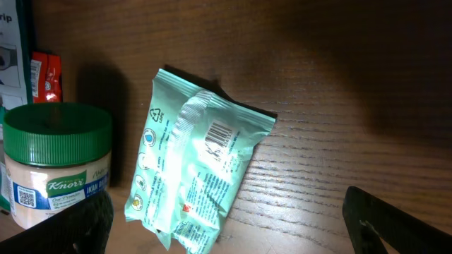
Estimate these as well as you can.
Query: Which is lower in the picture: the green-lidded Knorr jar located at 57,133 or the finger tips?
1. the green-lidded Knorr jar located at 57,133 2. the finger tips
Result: 2
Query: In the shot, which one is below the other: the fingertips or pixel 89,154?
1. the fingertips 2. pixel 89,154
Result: 1
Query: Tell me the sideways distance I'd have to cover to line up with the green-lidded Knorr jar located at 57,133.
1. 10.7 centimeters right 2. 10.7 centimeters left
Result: 2
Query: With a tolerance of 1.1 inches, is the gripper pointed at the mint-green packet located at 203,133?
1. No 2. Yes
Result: 2
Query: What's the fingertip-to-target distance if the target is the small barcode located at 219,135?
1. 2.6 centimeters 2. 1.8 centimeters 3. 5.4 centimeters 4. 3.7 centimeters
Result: 3
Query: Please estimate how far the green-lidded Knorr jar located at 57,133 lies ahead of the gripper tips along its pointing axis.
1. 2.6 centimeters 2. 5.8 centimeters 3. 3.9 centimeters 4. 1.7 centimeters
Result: 2
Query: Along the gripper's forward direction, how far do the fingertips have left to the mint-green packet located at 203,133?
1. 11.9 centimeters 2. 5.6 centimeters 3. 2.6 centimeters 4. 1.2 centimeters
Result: 2
